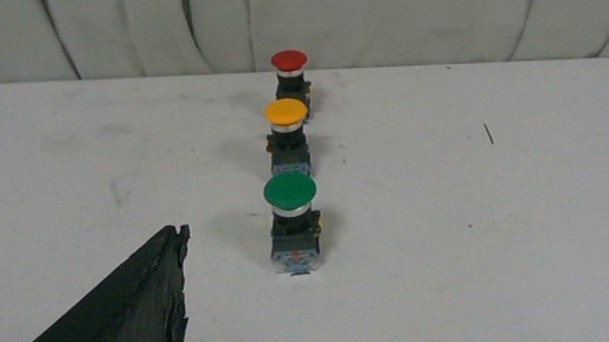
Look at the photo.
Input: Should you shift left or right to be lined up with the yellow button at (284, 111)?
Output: Going by the photo, left.
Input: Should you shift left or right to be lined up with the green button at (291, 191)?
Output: Going by the photo, left.
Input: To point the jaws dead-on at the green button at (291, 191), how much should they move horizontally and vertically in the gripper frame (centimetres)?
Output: The alignment correction needed for the green button at (291, 191) in the tool frame is 4.7 cm to the left and 18.6 cm down.
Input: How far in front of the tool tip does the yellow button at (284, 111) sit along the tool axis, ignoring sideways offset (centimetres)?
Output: 34.6 cm in the pointing direction.
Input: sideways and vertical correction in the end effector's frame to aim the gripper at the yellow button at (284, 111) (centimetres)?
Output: Move the gripper 6.2 cm to the left and 18.3 cm down.
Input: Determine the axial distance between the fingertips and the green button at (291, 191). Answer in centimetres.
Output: About 24.0 cm, forward only.
